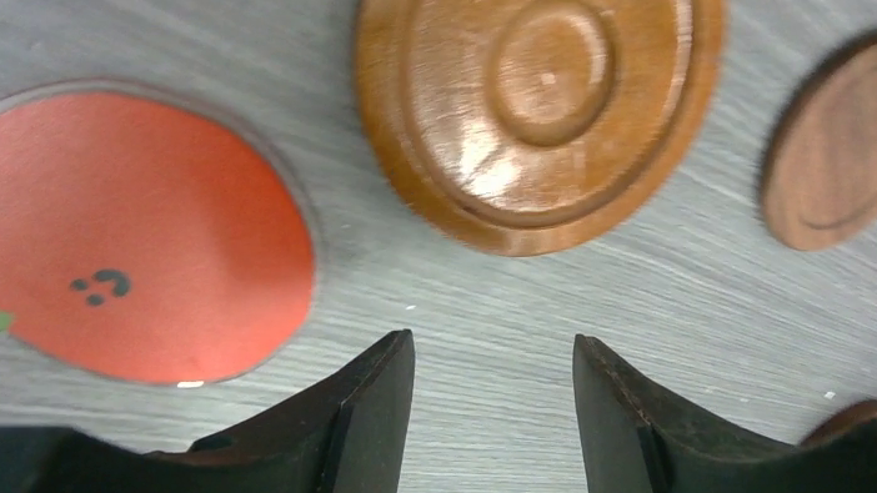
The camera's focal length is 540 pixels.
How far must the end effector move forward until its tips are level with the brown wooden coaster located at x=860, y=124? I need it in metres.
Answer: about 0.097 metres
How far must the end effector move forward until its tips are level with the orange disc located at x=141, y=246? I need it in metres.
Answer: about 0.011 metres
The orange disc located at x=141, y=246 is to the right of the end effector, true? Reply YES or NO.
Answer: NO
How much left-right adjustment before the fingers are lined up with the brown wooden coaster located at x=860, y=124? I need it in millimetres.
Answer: right 144 millimetres
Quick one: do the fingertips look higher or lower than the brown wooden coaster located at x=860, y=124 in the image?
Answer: lower
